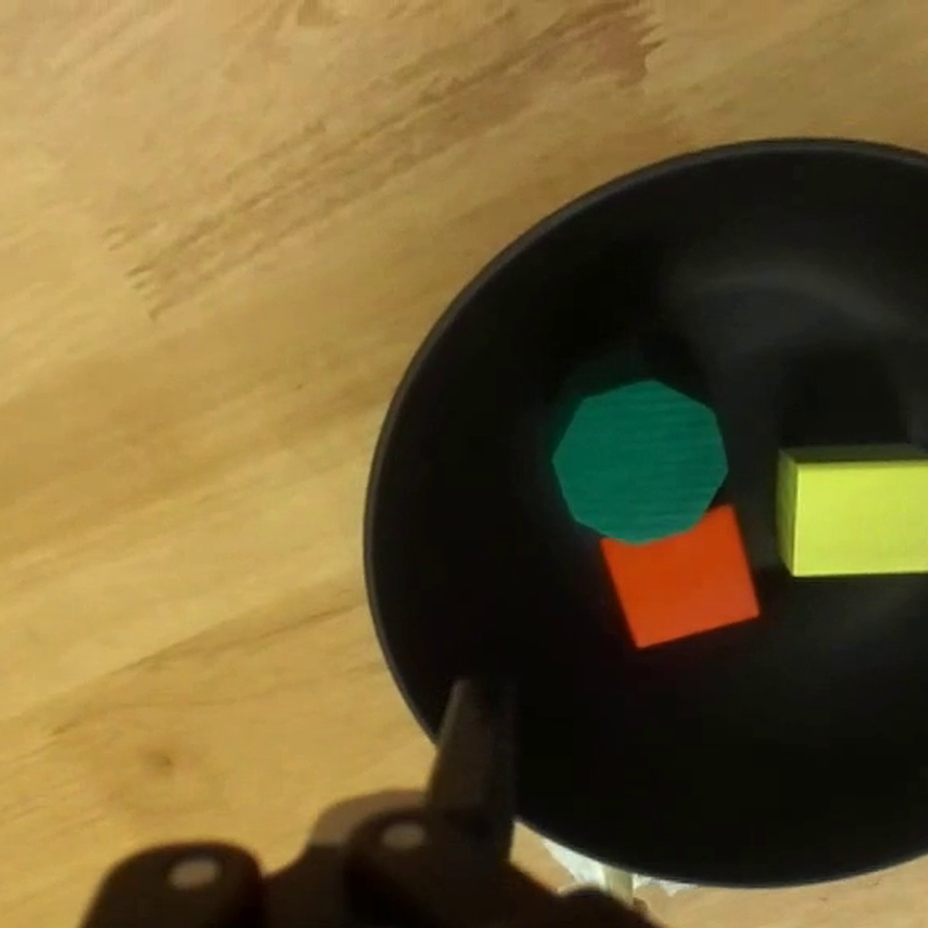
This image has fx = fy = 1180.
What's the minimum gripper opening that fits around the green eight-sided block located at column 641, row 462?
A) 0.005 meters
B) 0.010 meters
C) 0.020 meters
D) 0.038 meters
D
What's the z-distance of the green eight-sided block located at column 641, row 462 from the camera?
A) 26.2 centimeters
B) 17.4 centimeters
A
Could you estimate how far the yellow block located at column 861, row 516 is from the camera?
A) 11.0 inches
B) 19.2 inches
A
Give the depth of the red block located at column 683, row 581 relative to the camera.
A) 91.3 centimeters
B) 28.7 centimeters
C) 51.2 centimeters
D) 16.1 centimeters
B
